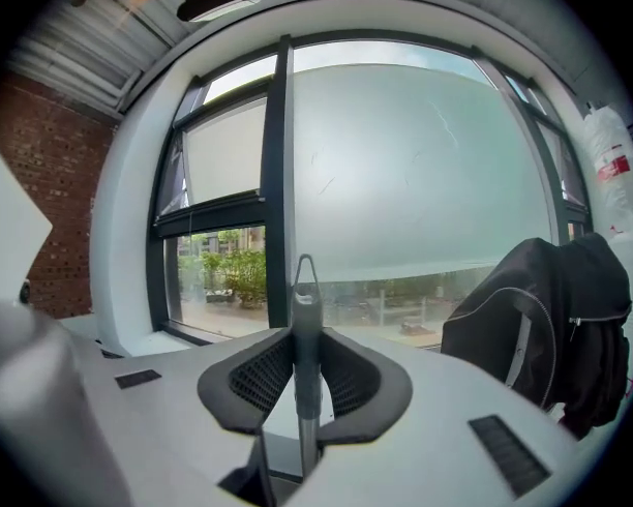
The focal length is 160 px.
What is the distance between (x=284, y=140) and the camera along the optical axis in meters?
0.542

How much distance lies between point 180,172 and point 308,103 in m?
1.010

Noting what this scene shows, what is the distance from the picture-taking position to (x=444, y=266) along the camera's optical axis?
21.12 inches

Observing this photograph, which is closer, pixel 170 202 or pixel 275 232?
pixel 275 232

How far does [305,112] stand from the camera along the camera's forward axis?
2.070 feet

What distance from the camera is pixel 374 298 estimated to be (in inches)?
23.31

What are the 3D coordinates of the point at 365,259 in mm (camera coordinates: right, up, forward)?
(190, -22, 591)

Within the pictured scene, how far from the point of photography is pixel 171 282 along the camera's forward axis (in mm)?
819

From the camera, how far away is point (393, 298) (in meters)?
0.582

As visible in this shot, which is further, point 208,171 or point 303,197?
point 208,171

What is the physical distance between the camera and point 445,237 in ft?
1.754

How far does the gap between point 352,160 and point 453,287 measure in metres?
0.685

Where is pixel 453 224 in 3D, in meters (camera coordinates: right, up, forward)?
(0.570, 0.119, 0.527)

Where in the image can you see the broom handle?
(306, 335)

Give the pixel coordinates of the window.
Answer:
[415,175]

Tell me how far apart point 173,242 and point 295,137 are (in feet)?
3.338

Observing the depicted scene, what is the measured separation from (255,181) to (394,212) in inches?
25.89

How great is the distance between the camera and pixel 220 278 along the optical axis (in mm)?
745

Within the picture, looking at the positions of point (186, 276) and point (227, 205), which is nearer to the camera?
point (227, 205)
